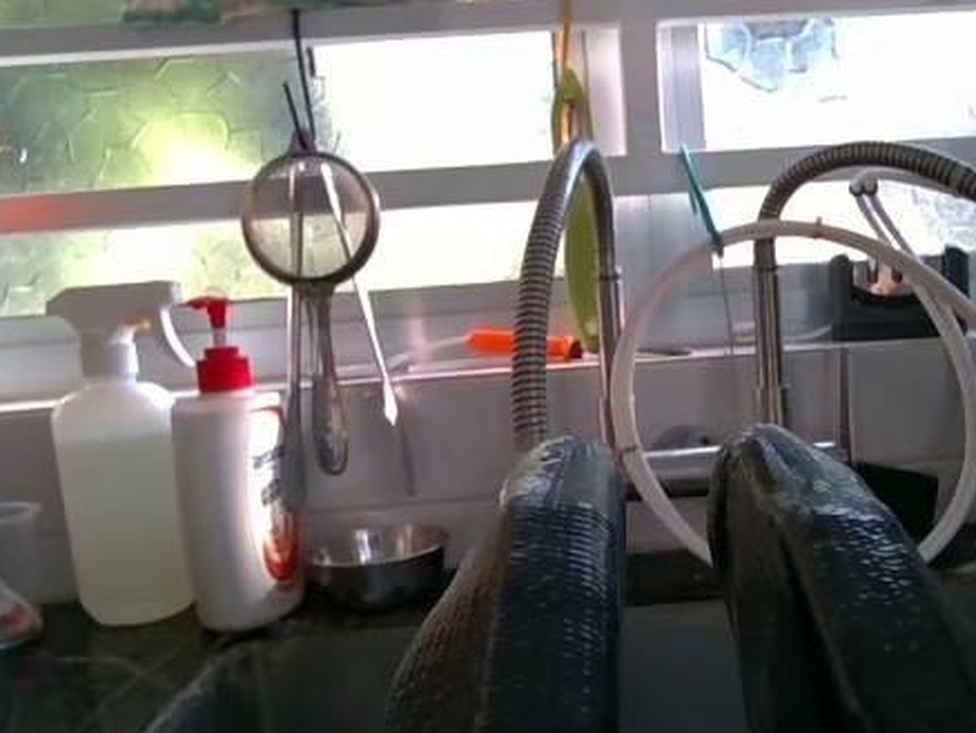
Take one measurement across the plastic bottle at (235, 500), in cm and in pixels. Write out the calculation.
Actual size ≈ 18.9 cm
Endpoints: (208, 299), (252, 626)
Apparent size = √((252 − 208)² + (626 − 299)²) = 330 px
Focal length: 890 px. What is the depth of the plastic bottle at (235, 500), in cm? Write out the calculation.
Distance = focal length × actual size / apparent size = 890 × 18.9 / 330 = 51.0 cm
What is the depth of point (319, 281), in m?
0.54
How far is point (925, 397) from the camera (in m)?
0.58
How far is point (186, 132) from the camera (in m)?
0.57
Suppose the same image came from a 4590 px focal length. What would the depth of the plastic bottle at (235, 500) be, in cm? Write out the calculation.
Distance = focal length × actual size / apparent size = 4590 × 18.9 / 330 = 262.9 cm
